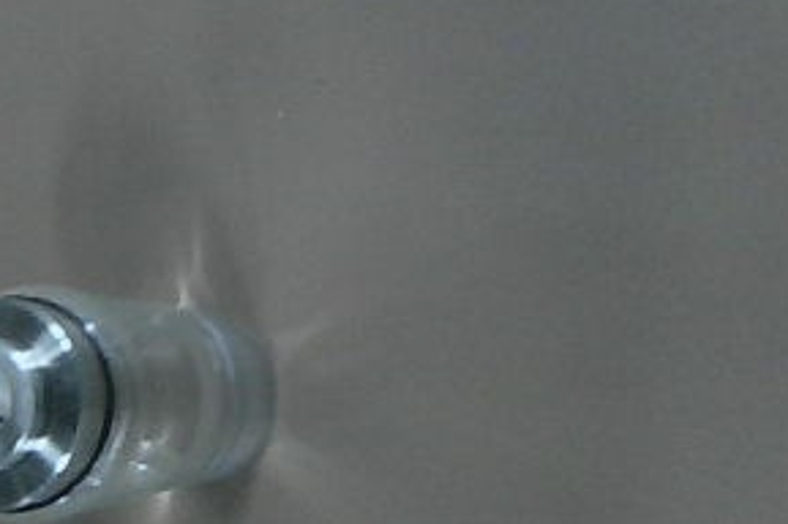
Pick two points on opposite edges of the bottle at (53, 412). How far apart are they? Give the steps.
Real size ≈ 5.6 cm
Opposite edges: (53, 287), (53, 517)
Size in the image = 517 - 287 = 230 px
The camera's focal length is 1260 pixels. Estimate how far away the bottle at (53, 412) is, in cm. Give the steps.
Depth = focal length × real size / size in the image = 1260 × 5.6 / 230 = 30.7 cm
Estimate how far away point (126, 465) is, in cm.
32.9
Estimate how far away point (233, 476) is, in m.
0.451
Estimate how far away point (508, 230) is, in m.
0.444
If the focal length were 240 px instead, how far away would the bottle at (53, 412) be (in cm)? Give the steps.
Depth = focal length × real size / size in the image = 240 × 5.6 / 230 = 5.8 cm
